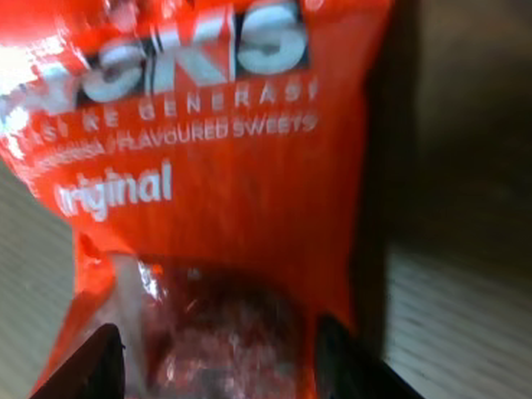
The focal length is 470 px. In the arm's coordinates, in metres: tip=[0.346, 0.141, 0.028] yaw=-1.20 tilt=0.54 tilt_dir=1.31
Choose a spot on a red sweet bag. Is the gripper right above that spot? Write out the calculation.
Red sweet bag: at (150, 66)
Going straight down, the gripper lands at: (211, 353)
Offset right in the image ≈ -0.018 m
Offset up in the image ≈ 0.059 m
Image right, in the arm's axes = (cos(yaw), sin(yaw)) = (cos(-1.20), sin(-1.20)) = (0.362, -0.932)
Image up, in the arm's axes = (-sin(yaw), cos(yaw)) = (0.932, 0.362)
Move = offset right × image right + offset up × image up = -0.018 × (0.362, -0.932) + 0.059 × (0.932, 0.362) = (0.048, 0.038) m
New position = tip + move = (0.346, 0.141) + (0.048, 0.038) = (0.394, 0.179) m
Distance to move = √(0.048² + 0.038²) = 0.061 m
Lined up (within 0.02 m)? 0.061 ≥ 0.02, so no
